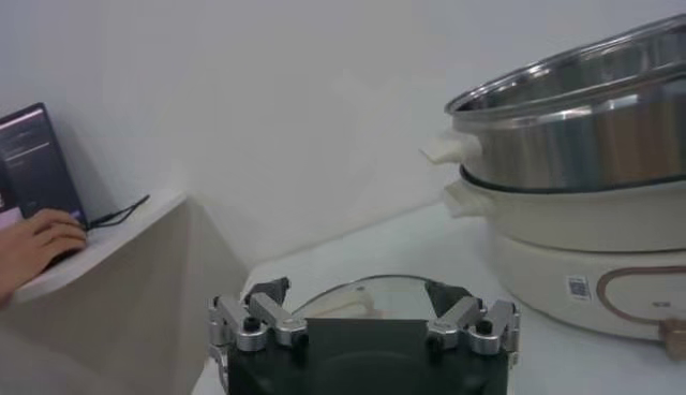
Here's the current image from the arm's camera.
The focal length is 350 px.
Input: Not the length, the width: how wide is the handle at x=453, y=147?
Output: Around 0.059 meters across.
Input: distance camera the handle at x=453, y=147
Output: Estimated at 0.339 meters.
